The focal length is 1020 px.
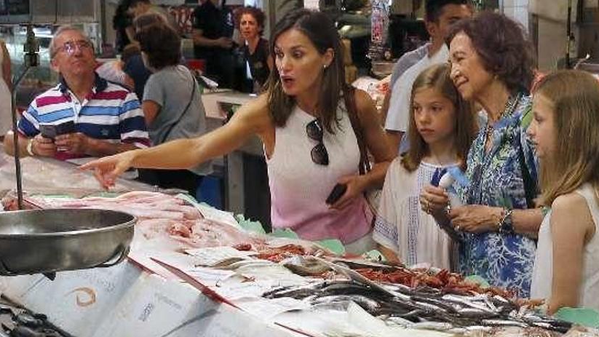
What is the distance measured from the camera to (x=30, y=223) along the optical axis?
8.39 ft

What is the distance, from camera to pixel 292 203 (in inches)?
161

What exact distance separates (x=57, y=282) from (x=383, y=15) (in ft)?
15.5

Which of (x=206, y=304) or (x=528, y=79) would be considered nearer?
(x=206, y=304)

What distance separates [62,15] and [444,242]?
166 cm

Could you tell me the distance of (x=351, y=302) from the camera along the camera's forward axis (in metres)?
2.33

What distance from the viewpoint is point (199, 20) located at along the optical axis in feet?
36.3

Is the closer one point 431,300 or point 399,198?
point 431,300

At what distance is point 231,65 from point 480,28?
24.3ft

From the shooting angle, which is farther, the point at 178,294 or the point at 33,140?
the point at 33,140

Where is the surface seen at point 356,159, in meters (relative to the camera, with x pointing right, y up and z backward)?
(0.23, 0.04, -4.12)

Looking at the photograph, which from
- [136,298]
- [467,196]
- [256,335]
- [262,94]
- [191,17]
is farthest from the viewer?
[191,17]

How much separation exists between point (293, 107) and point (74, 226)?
1.69 meters

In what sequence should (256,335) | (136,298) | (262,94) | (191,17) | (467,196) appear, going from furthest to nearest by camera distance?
(191,17) → (262,94) → (467,196) → (136,298) → (256,335)

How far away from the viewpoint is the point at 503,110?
11.7 feet

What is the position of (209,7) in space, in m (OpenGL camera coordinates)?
(-0.97, 1.74, -11.01)

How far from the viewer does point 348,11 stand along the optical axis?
10244 millimetres

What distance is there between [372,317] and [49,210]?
895mm

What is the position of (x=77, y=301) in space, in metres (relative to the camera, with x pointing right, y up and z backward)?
(-0.63, -0.38, -2.91)

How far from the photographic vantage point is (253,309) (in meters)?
2.30

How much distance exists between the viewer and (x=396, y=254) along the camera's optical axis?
12.9 feet

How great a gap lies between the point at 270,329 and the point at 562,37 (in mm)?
6812

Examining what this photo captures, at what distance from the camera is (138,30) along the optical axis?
639cm
